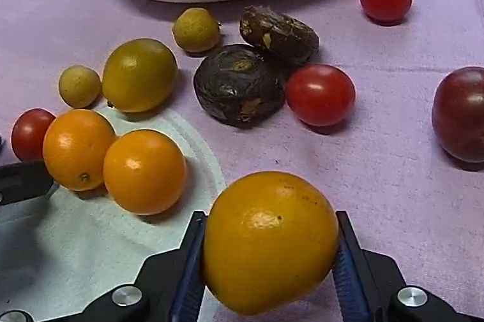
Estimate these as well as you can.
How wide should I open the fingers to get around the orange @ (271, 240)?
About 3.6 centimetres
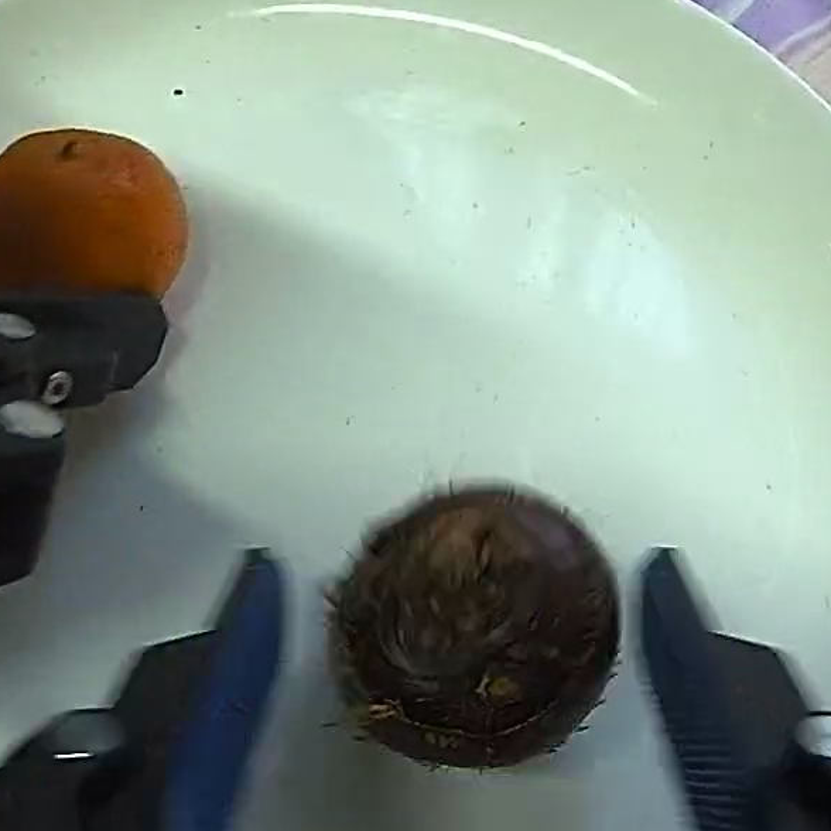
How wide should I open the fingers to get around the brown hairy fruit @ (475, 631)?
About 4.0 centimetres
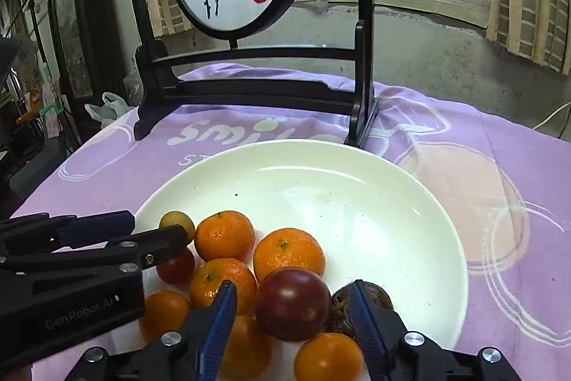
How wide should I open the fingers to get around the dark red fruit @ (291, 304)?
About 3.6 centimetres
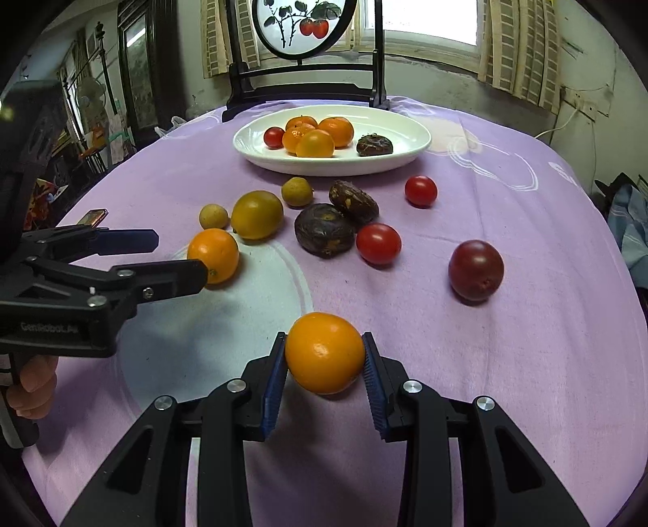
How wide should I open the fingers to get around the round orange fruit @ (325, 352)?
About 3.5 centimetres
